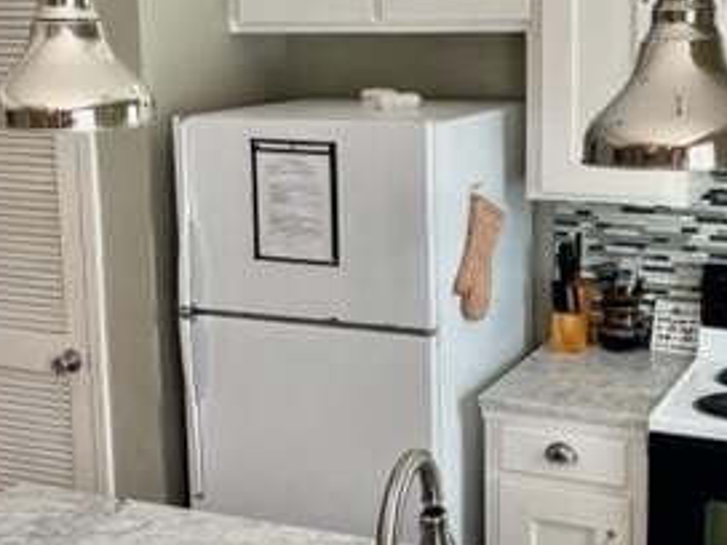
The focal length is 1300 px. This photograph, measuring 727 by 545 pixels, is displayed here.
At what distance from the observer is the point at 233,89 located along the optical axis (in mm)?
3555

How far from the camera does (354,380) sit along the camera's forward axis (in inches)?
122

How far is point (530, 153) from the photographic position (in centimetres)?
323

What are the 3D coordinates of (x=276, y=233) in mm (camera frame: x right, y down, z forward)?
(-205, -93, 3111)

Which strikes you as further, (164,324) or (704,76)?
(164,324)

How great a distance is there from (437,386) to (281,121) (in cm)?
72

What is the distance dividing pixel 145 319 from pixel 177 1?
31.8 inches

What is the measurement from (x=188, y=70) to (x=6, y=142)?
0.51 metres

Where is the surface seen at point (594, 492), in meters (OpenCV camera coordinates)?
(0.54, 0.51, 3.02)

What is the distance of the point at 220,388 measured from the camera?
327 cm

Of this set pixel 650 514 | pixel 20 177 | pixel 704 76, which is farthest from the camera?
pixel 20 177

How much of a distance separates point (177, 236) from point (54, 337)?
0.46 meters

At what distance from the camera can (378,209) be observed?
117 inches

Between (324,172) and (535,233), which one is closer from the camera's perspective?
(324,172)

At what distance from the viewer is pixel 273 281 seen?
314 centimetres

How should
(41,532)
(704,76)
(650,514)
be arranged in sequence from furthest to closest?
(650,514) > (41,532) > (704,76)

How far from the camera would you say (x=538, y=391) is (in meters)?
3.12

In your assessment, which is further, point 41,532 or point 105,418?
point 105,418

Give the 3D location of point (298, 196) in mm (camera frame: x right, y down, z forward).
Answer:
(-152, -180, 3065)

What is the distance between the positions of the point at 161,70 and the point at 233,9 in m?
0.33

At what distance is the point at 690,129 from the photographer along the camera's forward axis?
1.39 m

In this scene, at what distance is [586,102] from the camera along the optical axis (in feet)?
10.3

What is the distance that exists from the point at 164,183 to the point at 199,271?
258 mm
